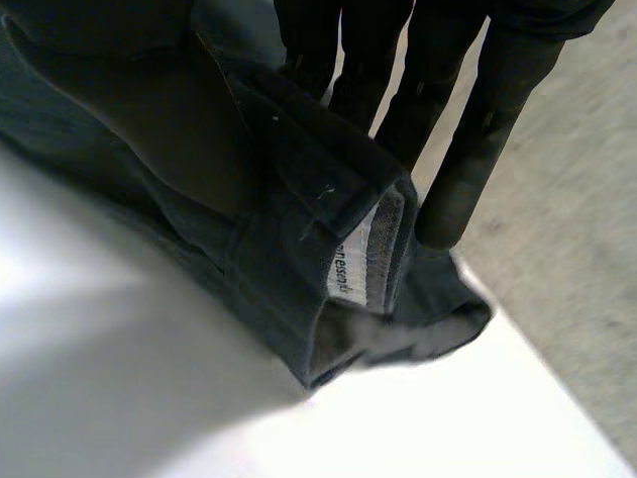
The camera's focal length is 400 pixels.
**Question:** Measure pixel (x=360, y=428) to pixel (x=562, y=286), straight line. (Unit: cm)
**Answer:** 47.8

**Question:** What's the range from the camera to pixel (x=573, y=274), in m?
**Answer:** 0.565

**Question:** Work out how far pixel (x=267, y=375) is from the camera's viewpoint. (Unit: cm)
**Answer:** 20.7

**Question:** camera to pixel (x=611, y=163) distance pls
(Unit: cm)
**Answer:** 52.9

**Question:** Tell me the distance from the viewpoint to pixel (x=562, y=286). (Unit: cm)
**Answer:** 57.4

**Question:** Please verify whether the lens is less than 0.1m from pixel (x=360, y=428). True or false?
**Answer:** false

